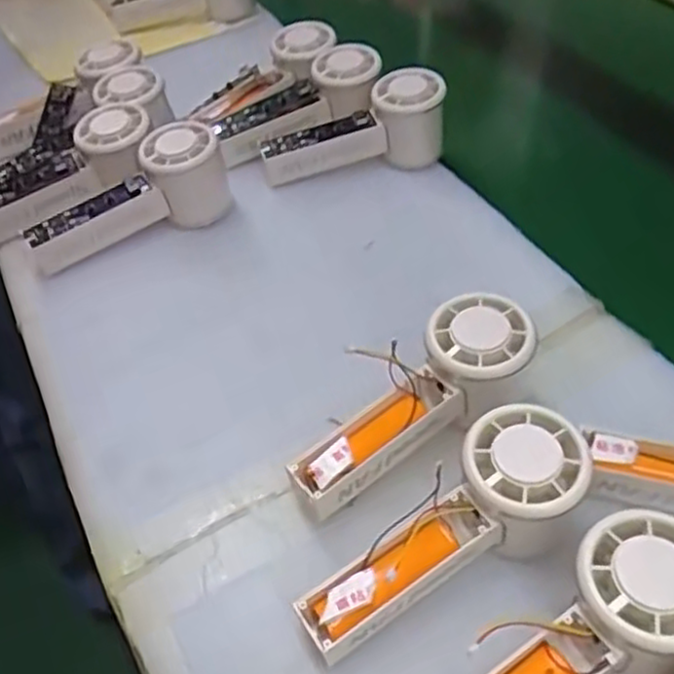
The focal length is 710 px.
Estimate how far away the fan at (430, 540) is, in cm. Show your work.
Opposite edges: (328, 666), (572, 424)
Real span ≈ 15.8 cm
Span in pixels = sqrt((572 - 328)^2 + (666 - 424)^2) = 344 px
Distance from the camera = focal length * real span / span in pixels = 710 * 15.8 / 344 = 32.6 cm
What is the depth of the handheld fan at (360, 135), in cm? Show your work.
Opposite edges: (260, 146), (442, 124)
Real span ≈ 14.6 cm
Span in pixels = sqrt((442 - 260)^2 + (146 - 124)^2) = 183 px
Distance from the camera = focal length * real span / span in pixels = 710 * 14.6 / 183 = 56.6 cm
